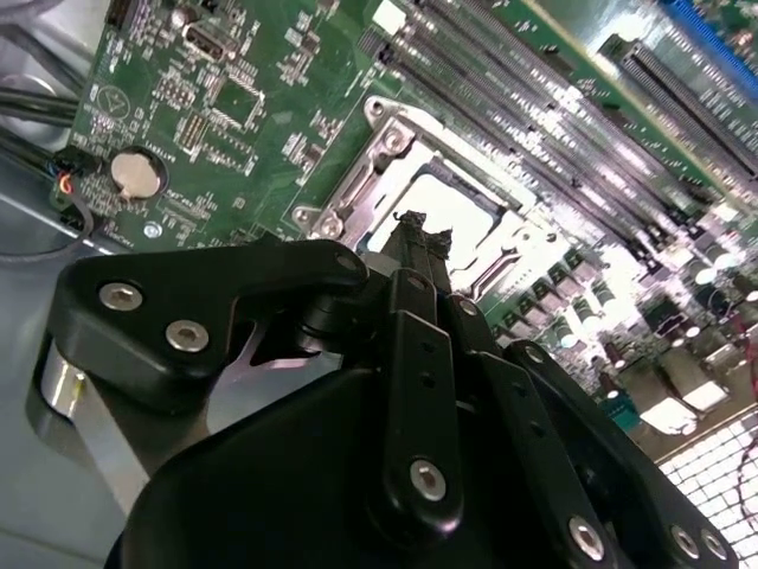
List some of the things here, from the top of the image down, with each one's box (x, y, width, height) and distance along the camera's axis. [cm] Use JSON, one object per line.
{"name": "blue expansion slot", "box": [661, 0, 97, 100], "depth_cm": 15.3}
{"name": "green computer motherboard", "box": [70, 0, 688, 369], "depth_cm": 18.5}
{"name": "black cable", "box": [0, 24, 85, 71], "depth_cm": 18.7}
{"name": "black RAM slot", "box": [619, 43, 139, 138], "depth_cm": 15.8}
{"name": "black cable", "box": [0, 87, 78, 27], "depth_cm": 19.0}
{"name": "black cable", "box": [0, 104, 73, 24], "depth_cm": 19.3}
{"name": "red wire", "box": [58, 174, 15, 20], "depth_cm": 18.1}
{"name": "black cable", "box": [0, 193, 95, 71], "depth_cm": 18.6}
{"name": "red wire", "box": [733, 314, 25, 218], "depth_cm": 21.6}

